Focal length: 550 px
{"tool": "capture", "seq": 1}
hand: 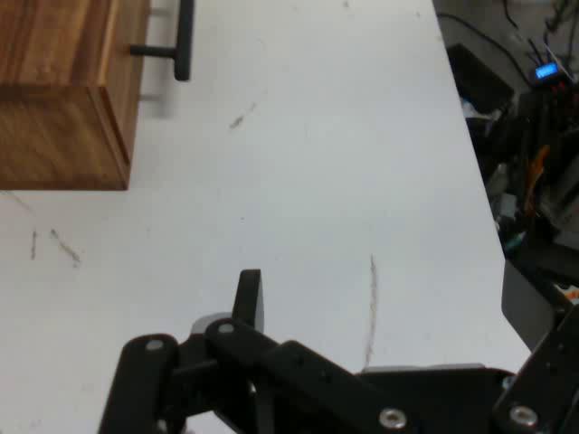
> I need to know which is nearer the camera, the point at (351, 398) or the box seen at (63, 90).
The point at (351, 398) is nearer.
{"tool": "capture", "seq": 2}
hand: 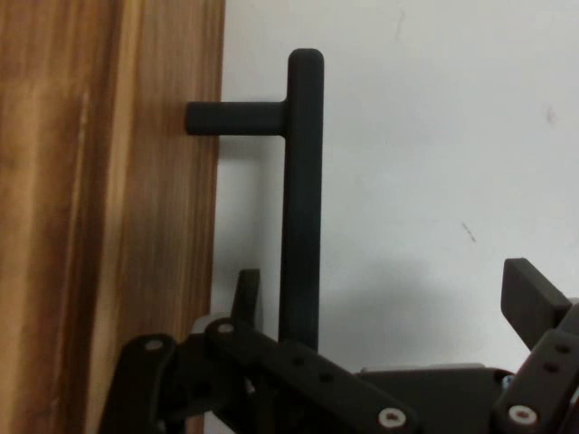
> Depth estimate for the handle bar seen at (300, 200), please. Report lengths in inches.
Estimated at 8.1 inches.
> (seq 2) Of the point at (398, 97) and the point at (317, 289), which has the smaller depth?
The point at (317, 289), I think.
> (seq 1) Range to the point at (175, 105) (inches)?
It's 21.9 inches away.
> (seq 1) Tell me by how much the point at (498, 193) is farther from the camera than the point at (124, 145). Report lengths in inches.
16.9 inches.
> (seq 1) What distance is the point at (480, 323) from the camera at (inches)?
18.2 inches.
